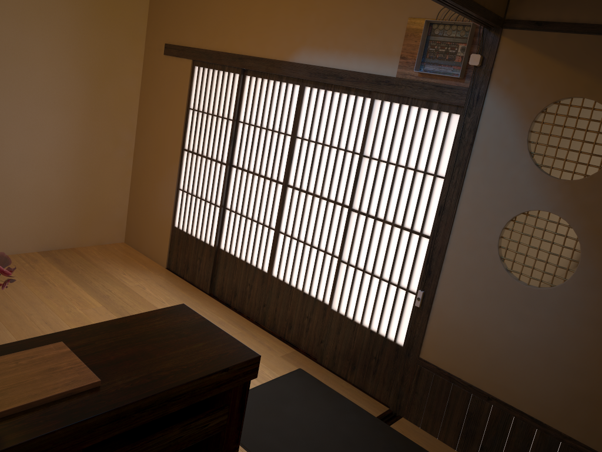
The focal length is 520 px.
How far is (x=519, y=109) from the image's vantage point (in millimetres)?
2806

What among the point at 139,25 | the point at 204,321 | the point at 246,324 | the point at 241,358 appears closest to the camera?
the point at 241,358

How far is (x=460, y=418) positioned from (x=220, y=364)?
6.36 ft

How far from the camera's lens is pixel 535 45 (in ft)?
8.98

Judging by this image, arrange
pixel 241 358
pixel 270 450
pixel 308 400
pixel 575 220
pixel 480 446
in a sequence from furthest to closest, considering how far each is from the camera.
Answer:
pixel 308 400, pixel 480 446, pixel 270 450, pixel 575 220, pixel 241 358

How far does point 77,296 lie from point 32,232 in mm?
1078

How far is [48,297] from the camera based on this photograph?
162 inches

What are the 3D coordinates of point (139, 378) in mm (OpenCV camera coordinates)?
(-512, 530, 1653)

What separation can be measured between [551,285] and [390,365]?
119cm

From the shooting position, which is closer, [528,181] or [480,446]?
[528,181]

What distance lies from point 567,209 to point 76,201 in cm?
431

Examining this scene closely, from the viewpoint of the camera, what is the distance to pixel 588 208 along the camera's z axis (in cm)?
261

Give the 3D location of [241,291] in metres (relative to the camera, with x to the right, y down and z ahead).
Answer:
(-0.51, 0.69, 4.47)

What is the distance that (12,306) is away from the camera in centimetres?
388

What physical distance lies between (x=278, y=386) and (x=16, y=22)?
3.57 m

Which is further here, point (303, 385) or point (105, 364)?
point (303, 385)

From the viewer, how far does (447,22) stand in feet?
9.95

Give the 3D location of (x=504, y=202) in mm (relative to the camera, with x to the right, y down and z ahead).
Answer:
(1129, -45, 2889)

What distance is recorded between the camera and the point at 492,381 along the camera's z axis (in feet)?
9.81

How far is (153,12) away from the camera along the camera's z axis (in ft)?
16.5

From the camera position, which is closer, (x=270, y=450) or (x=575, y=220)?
(x=575, y=220)

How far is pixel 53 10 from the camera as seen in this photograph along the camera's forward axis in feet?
14.6

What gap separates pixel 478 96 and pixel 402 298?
2622mm
